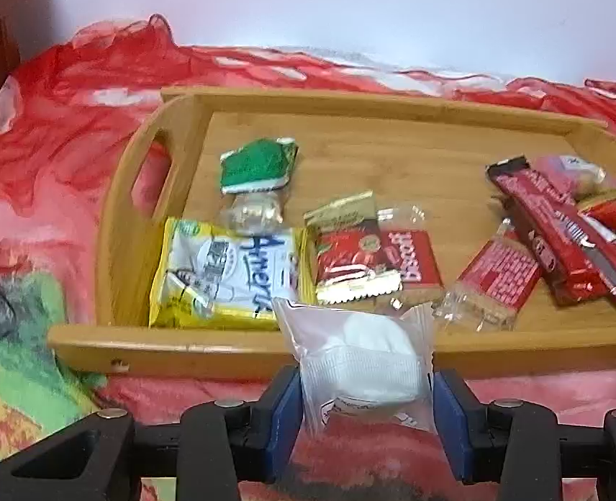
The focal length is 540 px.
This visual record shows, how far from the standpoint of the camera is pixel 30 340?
9.47 inches

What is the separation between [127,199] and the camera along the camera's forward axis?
0.888 ft

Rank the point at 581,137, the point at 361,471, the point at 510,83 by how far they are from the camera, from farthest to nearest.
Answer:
the point at 510,83 > the point at 581,137 > the point at 361,471

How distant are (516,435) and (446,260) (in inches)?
8.18

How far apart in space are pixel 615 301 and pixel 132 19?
61.2 cm

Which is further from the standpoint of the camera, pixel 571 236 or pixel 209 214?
pixel 209 214

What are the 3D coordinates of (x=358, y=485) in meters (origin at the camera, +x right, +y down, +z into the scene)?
(0.018, 0.092, 0.196)

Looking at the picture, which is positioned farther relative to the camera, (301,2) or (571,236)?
(301,2)

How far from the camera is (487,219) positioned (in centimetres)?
31.7

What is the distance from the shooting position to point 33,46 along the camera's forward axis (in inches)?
24.17

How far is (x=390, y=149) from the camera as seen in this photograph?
37.6cm

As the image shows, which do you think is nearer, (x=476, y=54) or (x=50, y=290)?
(x=50, y=290)

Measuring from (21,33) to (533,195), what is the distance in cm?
65.6

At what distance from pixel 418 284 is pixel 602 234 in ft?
0.390

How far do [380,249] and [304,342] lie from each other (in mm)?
118

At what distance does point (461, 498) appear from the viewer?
0.632 ft

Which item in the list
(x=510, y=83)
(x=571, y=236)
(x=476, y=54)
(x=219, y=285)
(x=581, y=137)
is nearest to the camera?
(x=219, y=285)

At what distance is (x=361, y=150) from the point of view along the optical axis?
1.224 ft

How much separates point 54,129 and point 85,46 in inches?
8.15

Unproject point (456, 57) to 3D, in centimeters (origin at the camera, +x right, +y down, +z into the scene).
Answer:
(18.9, -25.2, 64.9)

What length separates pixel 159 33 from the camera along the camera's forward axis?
61.1 centimetres

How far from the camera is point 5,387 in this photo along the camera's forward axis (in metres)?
0.221

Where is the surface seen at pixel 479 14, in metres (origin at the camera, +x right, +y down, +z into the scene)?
(0.211, -0.301, 0.610)
